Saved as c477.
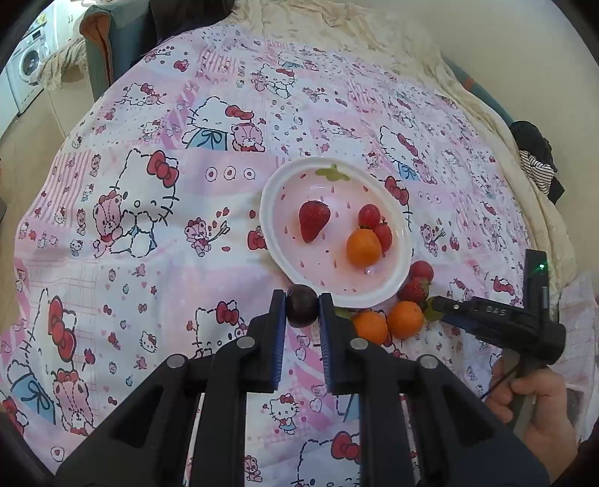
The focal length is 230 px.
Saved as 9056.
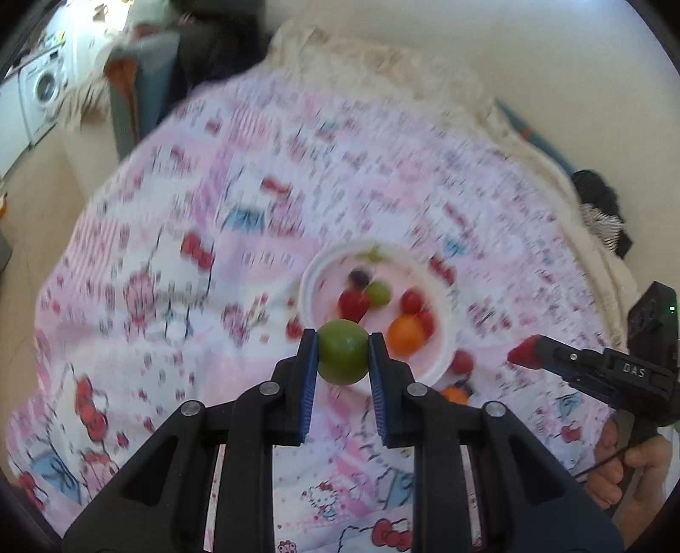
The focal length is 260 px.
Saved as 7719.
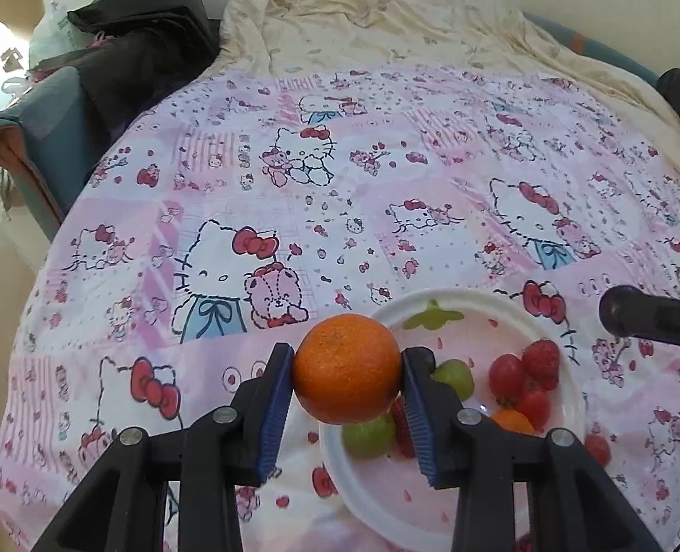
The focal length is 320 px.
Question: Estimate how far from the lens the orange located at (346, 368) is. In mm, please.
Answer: 103mm

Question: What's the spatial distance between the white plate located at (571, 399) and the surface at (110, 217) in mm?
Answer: 450mm

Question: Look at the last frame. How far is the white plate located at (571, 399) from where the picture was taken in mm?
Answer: 188mm

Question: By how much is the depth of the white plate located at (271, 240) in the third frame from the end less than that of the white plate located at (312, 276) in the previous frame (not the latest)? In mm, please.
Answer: 62mm

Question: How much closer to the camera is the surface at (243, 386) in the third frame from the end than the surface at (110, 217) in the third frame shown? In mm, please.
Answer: 204mm

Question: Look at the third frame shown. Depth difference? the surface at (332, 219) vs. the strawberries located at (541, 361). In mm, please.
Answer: 114mm

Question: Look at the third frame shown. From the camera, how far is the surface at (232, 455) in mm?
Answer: 68mm

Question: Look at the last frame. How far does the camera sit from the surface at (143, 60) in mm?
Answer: 547mm

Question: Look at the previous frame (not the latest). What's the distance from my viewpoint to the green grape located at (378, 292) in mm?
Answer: 303mm

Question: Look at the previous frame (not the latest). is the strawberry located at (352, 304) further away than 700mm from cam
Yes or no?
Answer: no

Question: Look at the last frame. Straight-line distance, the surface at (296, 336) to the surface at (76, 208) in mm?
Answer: 274mm

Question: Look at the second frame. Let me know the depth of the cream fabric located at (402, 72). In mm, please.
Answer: 1013mm

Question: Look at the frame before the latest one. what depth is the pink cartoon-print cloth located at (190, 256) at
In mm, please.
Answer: 241mm

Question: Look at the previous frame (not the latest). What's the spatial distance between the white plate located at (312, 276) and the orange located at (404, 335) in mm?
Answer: 120mm

